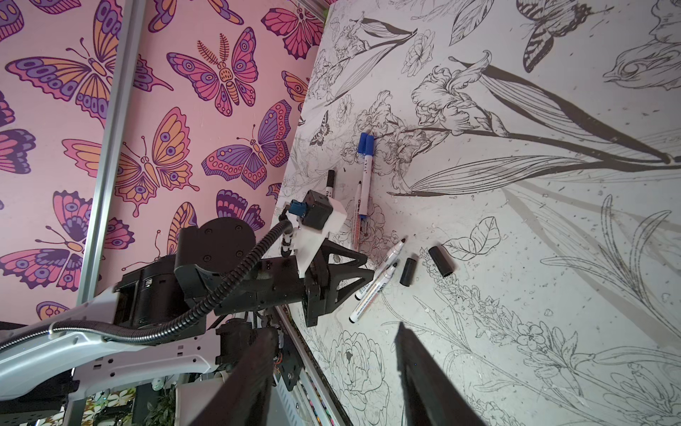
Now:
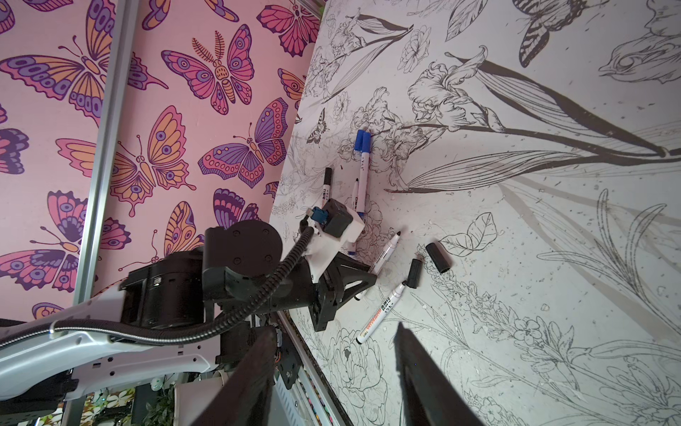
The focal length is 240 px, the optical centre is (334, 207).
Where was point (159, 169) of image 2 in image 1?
[163, 169]
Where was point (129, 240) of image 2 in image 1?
[132, 240]
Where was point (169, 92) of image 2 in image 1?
[173, 94]
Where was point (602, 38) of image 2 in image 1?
[606, 44]
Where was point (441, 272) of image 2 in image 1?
[443, 275]
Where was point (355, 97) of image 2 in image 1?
[359, 100]
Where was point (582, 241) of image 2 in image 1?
[586, 247]
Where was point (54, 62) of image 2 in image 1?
[61, 64]
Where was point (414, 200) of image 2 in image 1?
[417, 203]
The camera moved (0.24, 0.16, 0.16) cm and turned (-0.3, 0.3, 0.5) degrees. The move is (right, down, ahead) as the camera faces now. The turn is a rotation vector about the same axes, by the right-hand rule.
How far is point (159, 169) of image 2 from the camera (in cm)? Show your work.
Match in image 1: (163, 169)
Lens distortion: small
Without the rotation = (163, 169) rotated by (0.3, -0.3, -0.5) degrees = (161, 169)
Parallax in x = 161 - 159 = 2 px, too small to triangulate
Depth by eye ≈ 60.2 cm
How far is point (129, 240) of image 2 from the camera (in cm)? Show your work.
Match in image 1: (132, 240)
Lens distortion: small
Without the rotation = (132, 240) rotated by (0.3, -0.3, -0.5) degrees = (130, 241)
Parallax in x = 130 - 129 = 1 px, too small to triangulate
Depth by eye ≈ 61.3 cm
